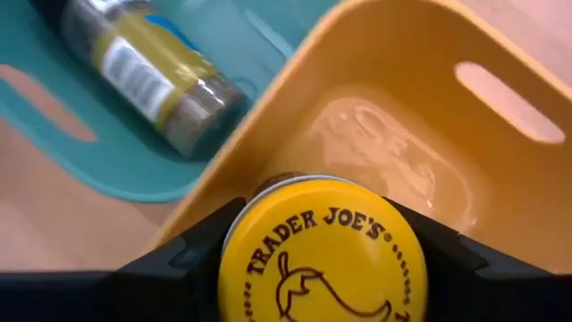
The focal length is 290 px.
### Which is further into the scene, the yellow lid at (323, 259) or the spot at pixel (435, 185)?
spot at pixel (435, 185)

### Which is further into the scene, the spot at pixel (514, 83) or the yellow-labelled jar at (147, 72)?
yellow-labelled jar at (147, 72)

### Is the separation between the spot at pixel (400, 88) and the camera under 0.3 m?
yes

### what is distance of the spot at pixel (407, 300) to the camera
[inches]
2.6

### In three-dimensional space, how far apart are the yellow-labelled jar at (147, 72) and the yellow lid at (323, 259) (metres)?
0.117

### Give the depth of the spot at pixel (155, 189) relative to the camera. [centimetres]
10.7

